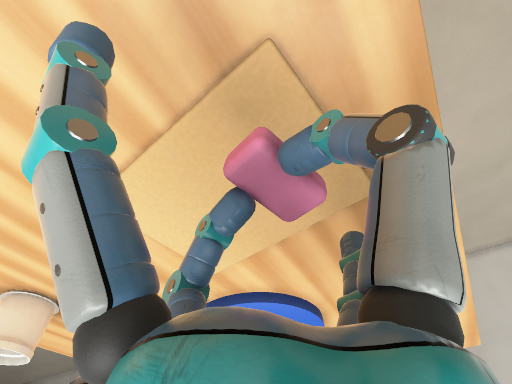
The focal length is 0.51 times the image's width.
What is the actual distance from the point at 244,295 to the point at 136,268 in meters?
0.44

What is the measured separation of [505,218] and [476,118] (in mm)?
758

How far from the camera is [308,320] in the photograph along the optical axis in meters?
0.48

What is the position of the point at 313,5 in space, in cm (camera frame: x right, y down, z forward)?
(4.1, -13.2, 19.1)

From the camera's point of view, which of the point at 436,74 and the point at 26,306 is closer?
the point at 26,306

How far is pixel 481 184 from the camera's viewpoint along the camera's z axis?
129.2 centimetres

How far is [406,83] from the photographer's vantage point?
0.23 meters

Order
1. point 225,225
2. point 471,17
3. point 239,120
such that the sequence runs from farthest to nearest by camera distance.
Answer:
point 471,17
point 239,120
point 225,225

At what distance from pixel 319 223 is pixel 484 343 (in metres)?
1.66

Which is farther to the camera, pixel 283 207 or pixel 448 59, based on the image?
pixel 448 59

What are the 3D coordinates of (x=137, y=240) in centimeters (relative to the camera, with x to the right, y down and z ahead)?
(-2.3, 0.9, 5.2)

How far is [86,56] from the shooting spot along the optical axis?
0.241 feet

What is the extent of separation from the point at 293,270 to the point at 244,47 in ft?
1.05

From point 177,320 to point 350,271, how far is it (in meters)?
0.11

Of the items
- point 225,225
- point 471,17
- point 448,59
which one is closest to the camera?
point 225,225

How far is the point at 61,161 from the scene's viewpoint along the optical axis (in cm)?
5.1

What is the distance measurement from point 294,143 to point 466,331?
73.5 cm

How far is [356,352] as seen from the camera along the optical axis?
36 mm

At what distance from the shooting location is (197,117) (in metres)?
0.24

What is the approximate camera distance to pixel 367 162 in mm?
73

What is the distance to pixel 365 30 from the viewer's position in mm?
202

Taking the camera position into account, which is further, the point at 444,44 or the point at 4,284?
the point at 444,44

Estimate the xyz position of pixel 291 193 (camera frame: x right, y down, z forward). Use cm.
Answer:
(1.6, 0.1, 11.8)
